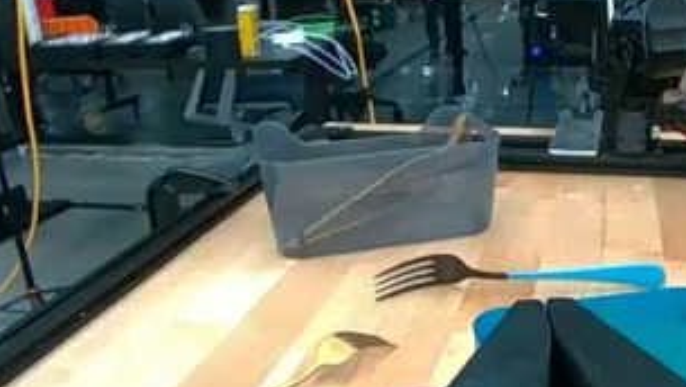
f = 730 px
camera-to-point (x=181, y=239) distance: 63.5 cm
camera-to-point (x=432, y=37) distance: 350.6 cm
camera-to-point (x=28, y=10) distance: 227.9 cm
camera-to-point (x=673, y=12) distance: 65.4 cm
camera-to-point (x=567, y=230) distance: 59.4 cm
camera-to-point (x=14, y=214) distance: 299.6 cm
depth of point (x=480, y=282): 52.0 cm
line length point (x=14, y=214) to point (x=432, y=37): 192.5 cm
